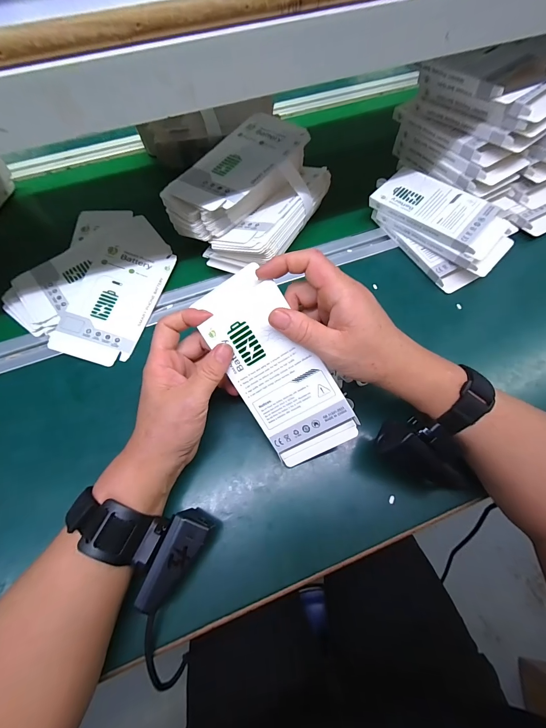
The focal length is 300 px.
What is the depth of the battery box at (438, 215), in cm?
37.3
